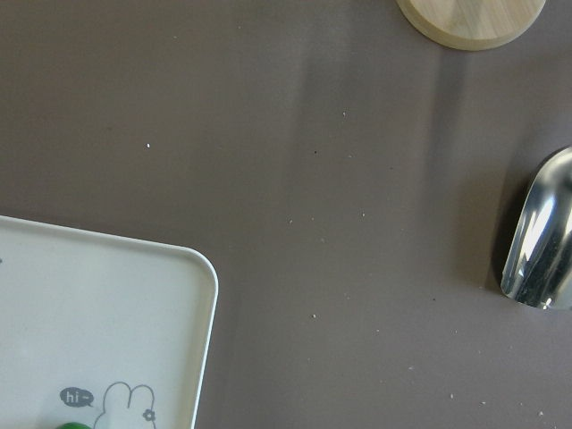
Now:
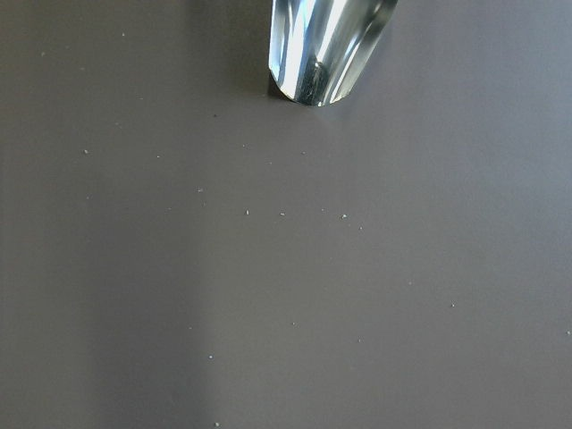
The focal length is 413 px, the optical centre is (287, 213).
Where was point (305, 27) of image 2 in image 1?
[536, 239]
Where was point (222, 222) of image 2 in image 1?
[426, 402]
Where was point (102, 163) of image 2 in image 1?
[326, 329]
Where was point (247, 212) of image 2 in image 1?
[451, 396]
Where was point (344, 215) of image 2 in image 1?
[541, 413]
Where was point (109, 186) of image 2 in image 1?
[329, 351]
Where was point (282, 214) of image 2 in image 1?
[483, 403]
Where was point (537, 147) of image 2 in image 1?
out of view
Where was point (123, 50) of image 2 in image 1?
[360, 229]
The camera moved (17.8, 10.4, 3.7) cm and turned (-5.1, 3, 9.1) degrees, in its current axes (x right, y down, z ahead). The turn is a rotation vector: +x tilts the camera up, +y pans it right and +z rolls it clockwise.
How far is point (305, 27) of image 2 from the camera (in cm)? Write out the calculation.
In image 1: (536, 239)
Lens distortion: small
Without the rotation = (536, 239) rotated by (5.1, -3, -9.1) degrees = (506, 165)
Shift in x = 506 - 305 = 201 px
Pixels from centre = 506 - 287 = 219 px
Depth = (focal length * move right - pixels from centre * move ahead) / shift = (413 * 17.8 - 219 * 3.7) / 201 = (7351.4 - 810.3) / 201 = 6541.1 / 201 = 32.5 cm
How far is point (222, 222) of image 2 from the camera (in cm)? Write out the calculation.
In image 1: (426, 402)
Lens distortion: small
Without the rotation = (426, 402) rotated by (5.1, -3, -9.1) degrees = (422, 335)
Shift in x = 422 - 222 = 200 px
Pixels from centre = 422 - 287 = 135 px
Depth = (focal length * move right - pixels from centre * move ahead) / shift = (413 * 17.8 - 135 * 3.7) / 200 = (7351.4 - 499.5) / 200 = 6851.9 / 200 = 34.3 cm
